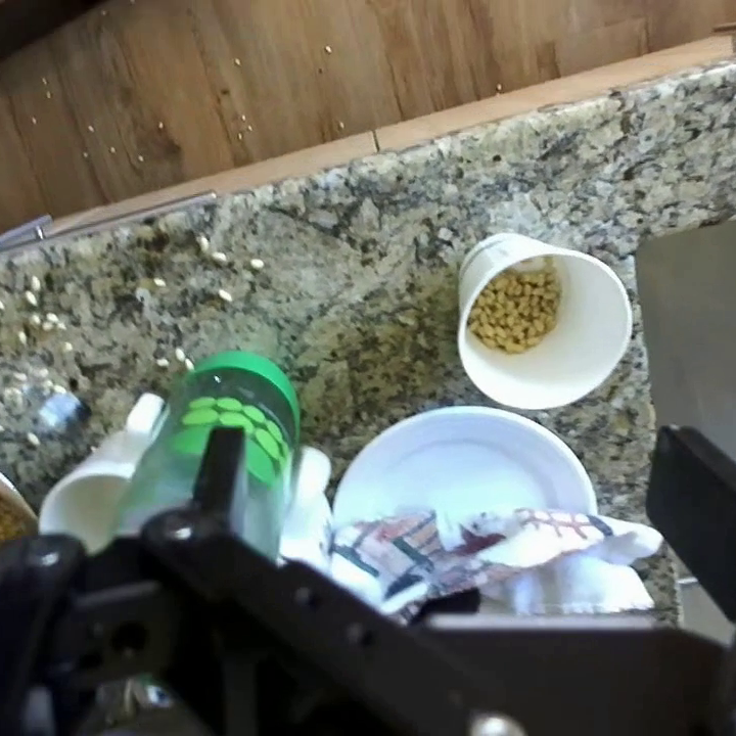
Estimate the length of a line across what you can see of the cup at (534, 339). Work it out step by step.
True size ~ 10.7 cm
Endpoints: (514, 407), (562, 247)
Size in the image = sqrt((562 - 514)**2 + (407 - 247)**2) = 167 px
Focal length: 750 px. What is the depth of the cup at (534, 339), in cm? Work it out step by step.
Distance from the camera = focal length * true size / size in the image = 750 * 10.7 / 167 = 48.1 cm
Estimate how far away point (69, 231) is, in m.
0.506
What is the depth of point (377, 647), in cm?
8.3
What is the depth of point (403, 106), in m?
1.277
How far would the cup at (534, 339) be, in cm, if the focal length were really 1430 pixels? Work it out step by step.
Distance from the camera = focal length * true size / size in the image = 1430 * 10.7 / 167 = 91.6 cm
